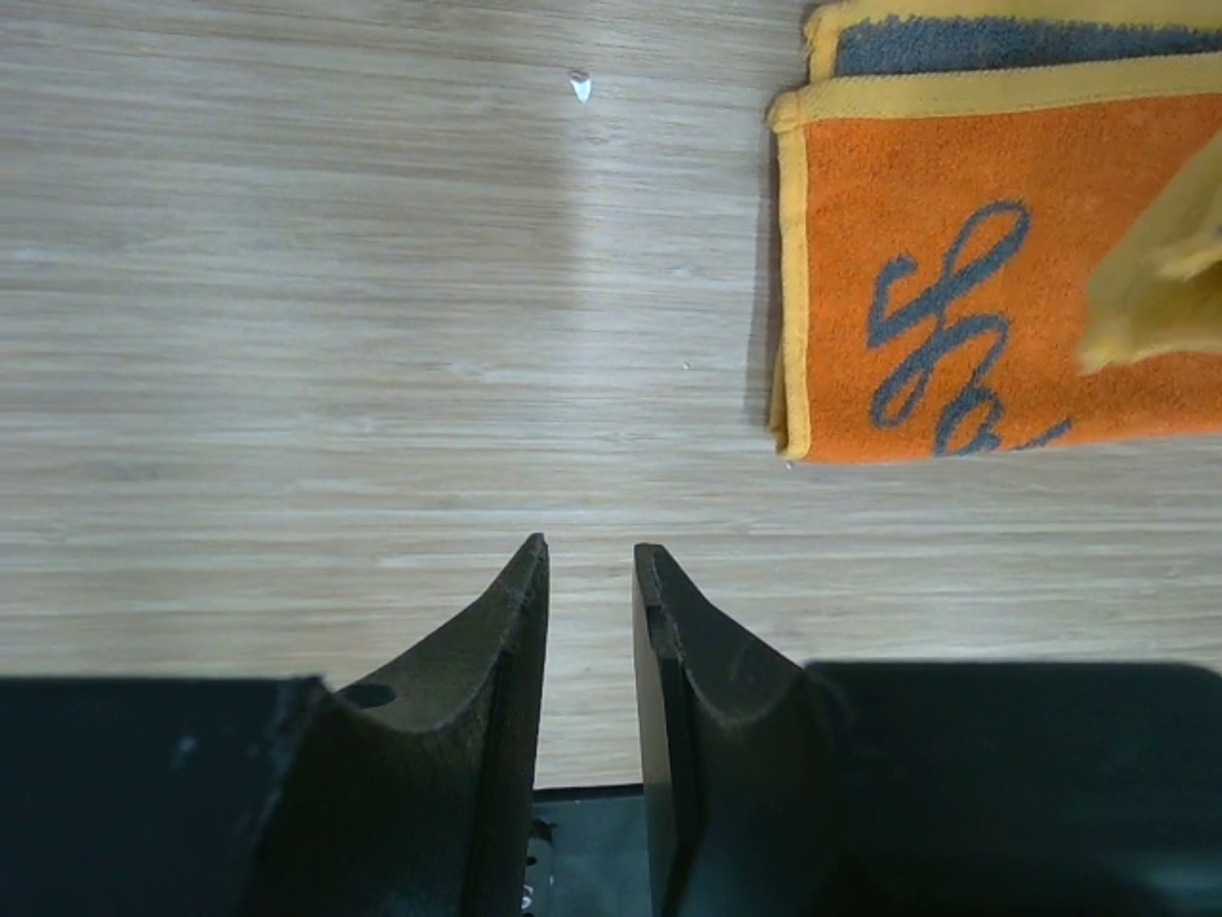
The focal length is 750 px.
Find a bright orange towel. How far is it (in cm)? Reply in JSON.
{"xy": [957, 201], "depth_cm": 21.4}
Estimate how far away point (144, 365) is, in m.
0.208
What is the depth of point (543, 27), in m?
0.183
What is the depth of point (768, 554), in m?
0.272
